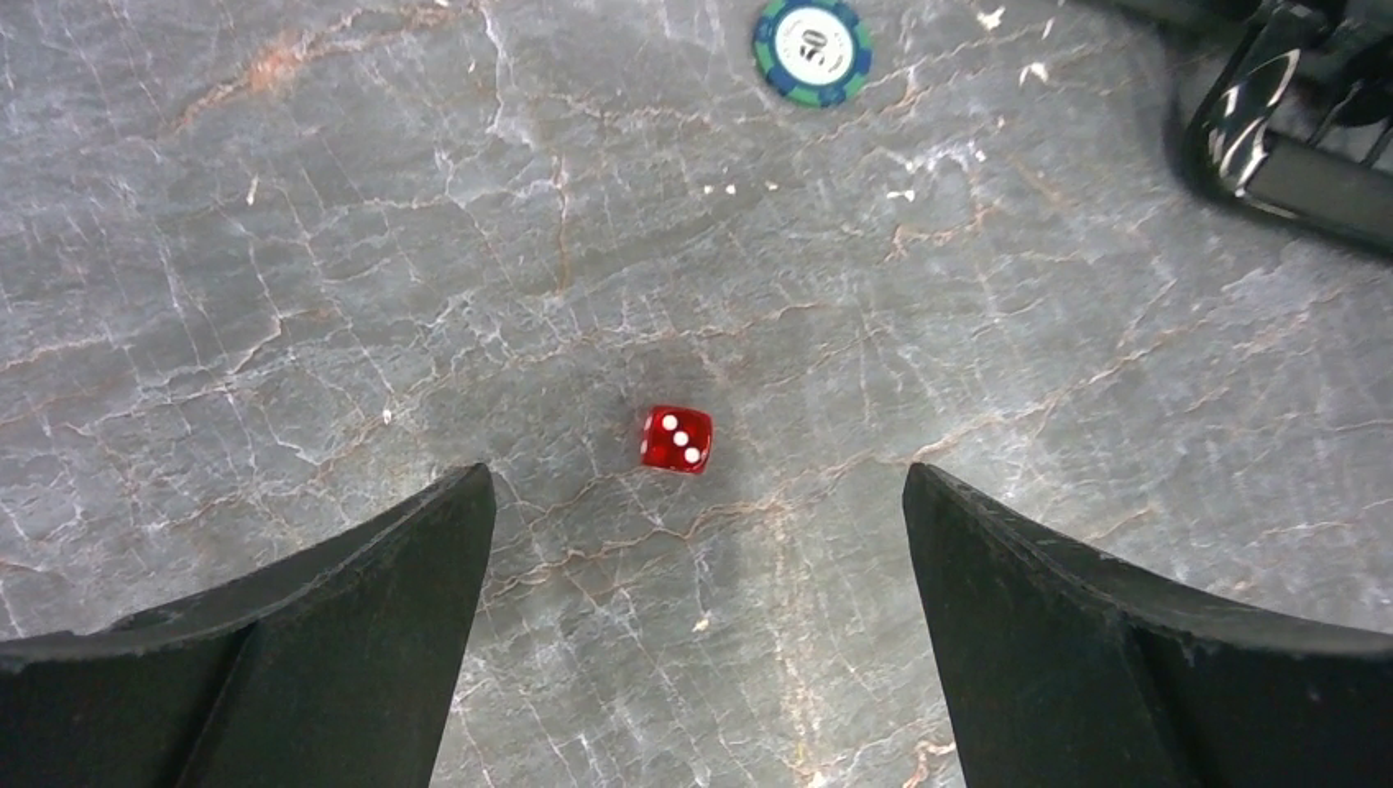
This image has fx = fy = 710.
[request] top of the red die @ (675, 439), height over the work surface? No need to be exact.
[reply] It reaches 2 cm.
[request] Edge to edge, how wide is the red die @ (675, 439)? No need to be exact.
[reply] Around 2 cm across.
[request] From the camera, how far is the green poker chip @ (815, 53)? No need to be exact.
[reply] It's 23 cm away.
